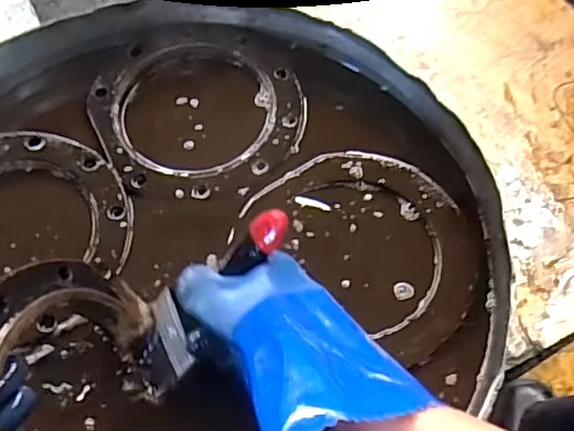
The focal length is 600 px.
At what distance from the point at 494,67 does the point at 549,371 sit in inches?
23.85

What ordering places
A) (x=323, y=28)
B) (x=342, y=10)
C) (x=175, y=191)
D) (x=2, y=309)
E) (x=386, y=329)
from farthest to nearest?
(x=342, y=10) > (x=323, y=28) > (x=175, y=191) > (x=386, y=329) > (x=2, y=309)

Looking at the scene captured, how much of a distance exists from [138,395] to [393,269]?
24.5 centimetres

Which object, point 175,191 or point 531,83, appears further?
point 531,83

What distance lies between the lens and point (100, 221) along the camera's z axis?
0.575 meters

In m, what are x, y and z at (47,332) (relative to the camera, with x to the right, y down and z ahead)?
(-0.207, 0.101, 0.521)

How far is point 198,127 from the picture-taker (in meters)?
0.635

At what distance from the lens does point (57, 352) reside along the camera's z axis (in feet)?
1.679

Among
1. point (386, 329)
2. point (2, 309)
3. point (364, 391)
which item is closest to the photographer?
point (364, 391)

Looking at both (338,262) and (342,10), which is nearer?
(338,262)

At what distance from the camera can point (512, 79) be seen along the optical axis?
1154mm

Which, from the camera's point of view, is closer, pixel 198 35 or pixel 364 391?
pixel 364 391

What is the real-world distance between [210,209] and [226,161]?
0.057m

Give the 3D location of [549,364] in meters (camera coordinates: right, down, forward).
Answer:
(0.371, 0.210, 0.853)

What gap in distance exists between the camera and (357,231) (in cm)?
56.8

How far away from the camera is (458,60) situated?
3.917 feet

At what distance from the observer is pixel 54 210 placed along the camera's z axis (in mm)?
584

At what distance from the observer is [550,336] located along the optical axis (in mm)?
872

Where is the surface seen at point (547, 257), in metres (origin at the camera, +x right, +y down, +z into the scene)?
(0.407, 0.065, 0.945)

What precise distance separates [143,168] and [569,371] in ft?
2.109

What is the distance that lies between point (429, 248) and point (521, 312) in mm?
419

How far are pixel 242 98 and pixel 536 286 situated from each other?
553 millimetres

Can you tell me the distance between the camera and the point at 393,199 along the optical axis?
1.906 ft
